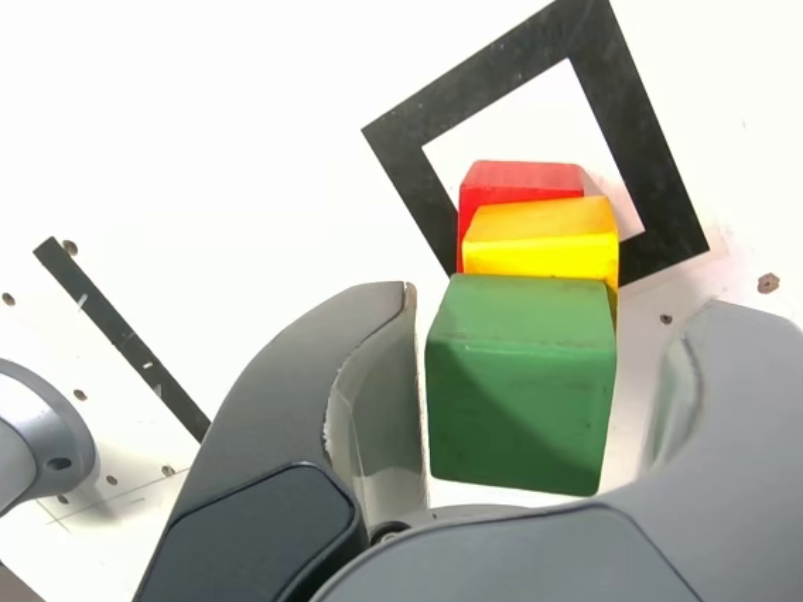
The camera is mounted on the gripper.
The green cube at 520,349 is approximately 4 centimeters in width.
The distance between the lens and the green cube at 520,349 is 11 centimeters.
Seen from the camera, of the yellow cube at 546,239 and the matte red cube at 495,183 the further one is the matte red cube.
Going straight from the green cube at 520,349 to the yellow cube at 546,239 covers 4 centimeters.
